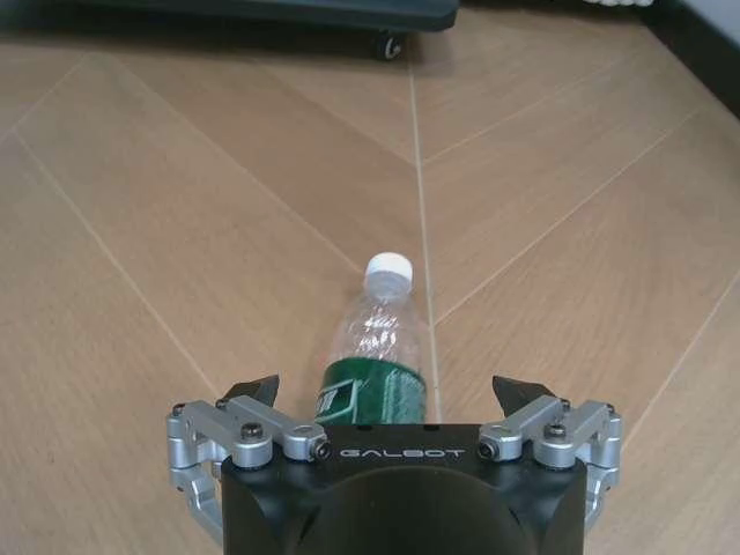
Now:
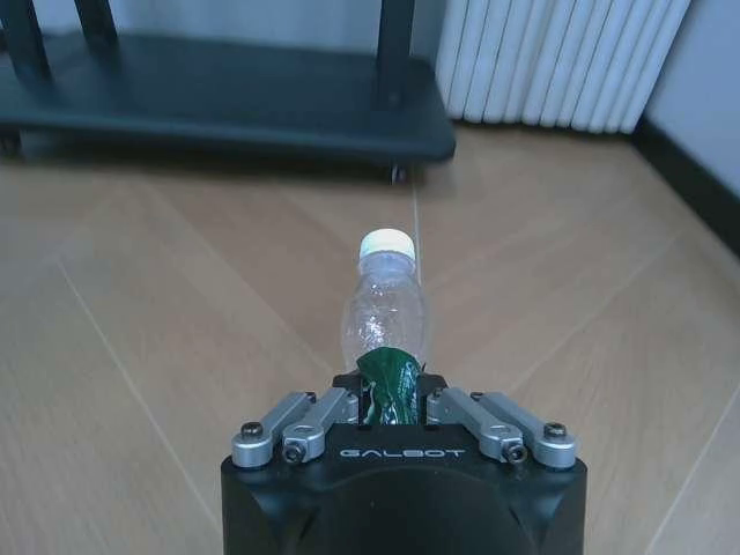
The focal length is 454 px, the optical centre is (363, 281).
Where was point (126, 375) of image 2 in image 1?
[104, 246]
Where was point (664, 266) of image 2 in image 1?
[676, 143]
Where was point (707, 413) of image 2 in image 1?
[715, 279]
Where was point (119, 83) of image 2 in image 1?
out of view
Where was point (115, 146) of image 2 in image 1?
[72, 19]
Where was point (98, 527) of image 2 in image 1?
[86, 387]
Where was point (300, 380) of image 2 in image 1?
[293, 250]
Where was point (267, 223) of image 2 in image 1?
[250, 99]
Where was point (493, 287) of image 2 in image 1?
[496, 161]
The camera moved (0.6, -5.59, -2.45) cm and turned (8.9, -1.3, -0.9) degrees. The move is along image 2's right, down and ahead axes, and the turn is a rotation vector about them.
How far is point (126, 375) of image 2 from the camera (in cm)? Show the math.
In image 1: (104, 246)
Lens distortion: small
Corrected for the turn = (104, 246) rotated by (-8.9, 1.3, 0.9) degrees = (118, 313)
Shift in y = 313 − 375 = -62 px
Pixels from centre = 313 − 281 = 32 px
Depth = (focal length × move down − pixels from centre × move ahead) / shift = (454 × (-5.59) − 32 × (-2.45)) / (-62) = (-2537.86 − (-78.4)) / (-62) = -2459.46 / (-62) = 39.7 cm
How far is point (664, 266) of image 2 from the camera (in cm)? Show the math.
In image 1: (676, 143)
Lens distortion: small
Corrected for the turn = (676, 143) rotated by (-8.9, 1.3, 0.9) degrees = (682, 220)
Shift in y = 220 − 266 = -46 px
Pixels from centre = 220 − 281 = -61 px
Depth = (focal length × move down − pixels from centre × move ahead) / shift = (454 × (-5.59) − (-61) × (-2.45)) / (-46) = (-2537.86 − 149.45) / (-46) = -2687.31 / (-46) = 58.4 cm
